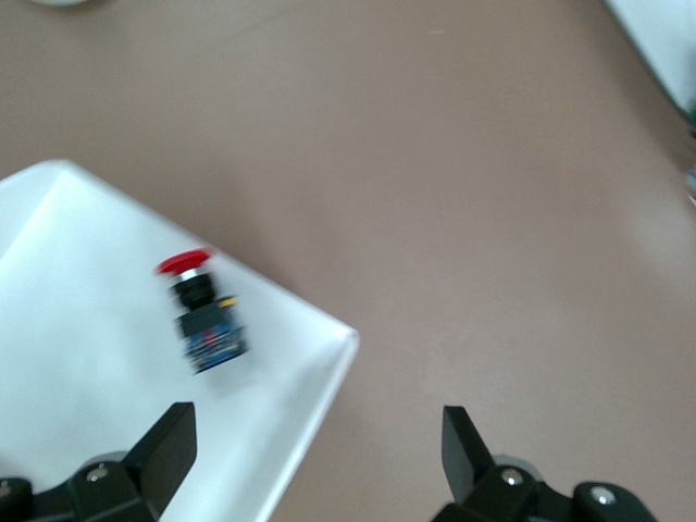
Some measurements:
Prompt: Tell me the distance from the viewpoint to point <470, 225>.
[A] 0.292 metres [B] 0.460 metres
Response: B

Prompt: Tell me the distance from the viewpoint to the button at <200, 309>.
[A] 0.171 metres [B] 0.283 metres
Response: B

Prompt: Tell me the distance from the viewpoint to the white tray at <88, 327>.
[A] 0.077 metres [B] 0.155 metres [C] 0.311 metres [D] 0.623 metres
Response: C

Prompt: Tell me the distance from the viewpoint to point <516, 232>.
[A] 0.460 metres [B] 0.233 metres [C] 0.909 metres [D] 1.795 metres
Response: A

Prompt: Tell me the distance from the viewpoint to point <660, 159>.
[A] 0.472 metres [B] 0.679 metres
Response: A

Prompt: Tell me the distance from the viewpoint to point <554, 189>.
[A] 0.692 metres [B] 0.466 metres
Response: B

